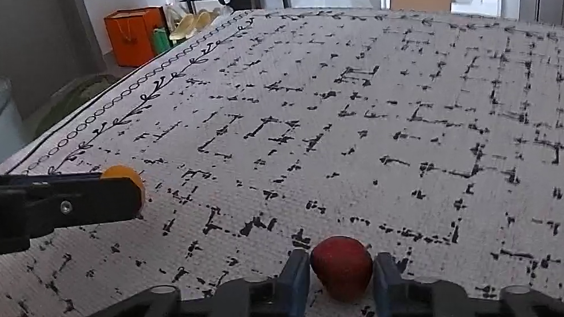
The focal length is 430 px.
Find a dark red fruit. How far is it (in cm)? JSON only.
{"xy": [340, 264], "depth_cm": 13.8}
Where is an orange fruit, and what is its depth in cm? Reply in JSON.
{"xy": [120, 172], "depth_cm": 17.3}
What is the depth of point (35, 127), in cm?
194.0
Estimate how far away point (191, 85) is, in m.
0.331
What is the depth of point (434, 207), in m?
0.189
